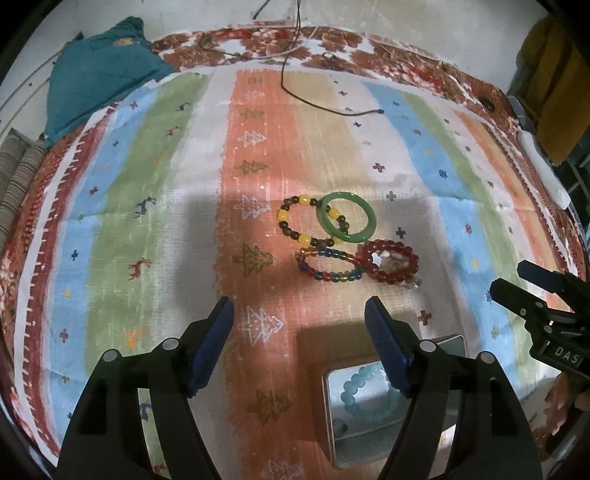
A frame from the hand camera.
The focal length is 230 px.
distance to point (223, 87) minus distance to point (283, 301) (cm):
15.5
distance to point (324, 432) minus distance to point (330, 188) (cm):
-12.7
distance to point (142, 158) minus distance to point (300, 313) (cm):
5.8
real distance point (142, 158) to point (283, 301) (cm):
30.4
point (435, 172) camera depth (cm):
34.1
